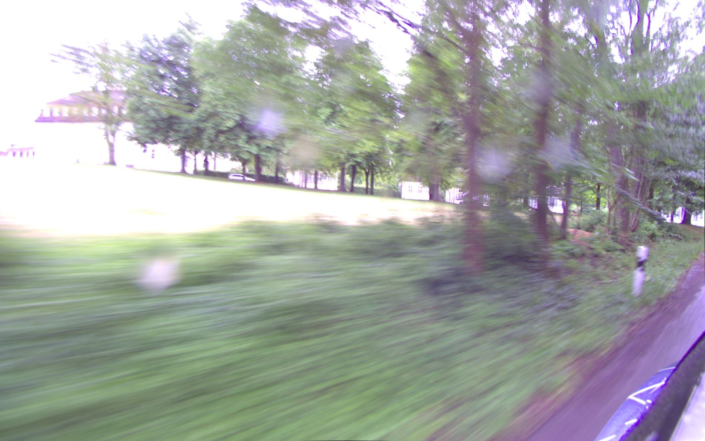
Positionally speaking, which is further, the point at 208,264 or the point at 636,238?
the point at 636,238

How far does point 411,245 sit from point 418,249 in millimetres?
251

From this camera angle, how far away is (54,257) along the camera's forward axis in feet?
12.2

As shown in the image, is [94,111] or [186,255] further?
[94,111]

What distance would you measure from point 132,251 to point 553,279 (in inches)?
292

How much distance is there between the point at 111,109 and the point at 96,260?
2.83m

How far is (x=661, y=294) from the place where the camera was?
21.9 ft

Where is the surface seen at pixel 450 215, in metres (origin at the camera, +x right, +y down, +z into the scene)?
(1.89, -0.01, 6.72)

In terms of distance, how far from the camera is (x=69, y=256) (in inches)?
166

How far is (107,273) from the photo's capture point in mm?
3336

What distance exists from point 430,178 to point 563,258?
5.59 meters

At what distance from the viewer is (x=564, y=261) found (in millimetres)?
9067

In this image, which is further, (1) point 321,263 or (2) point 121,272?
(1) point 321,263

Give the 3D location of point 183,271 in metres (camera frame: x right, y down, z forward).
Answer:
(-1.94, 0.62, 4.28)

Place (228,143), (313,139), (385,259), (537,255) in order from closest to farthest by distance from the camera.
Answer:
1. (385,259)
2. (537,255)
3. (313,139)
4. (228,143)

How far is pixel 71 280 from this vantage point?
334 cm

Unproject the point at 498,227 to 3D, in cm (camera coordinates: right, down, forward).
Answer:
(330, 24, 800)

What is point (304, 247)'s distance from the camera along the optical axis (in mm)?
6010

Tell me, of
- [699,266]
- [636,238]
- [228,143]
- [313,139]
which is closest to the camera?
[313,139]

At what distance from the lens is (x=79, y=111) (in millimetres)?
5158

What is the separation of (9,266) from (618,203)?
17.7 m

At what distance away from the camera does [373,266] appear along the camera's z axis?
597 cm

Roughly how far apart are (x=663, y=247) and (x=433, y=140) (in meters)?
14.4
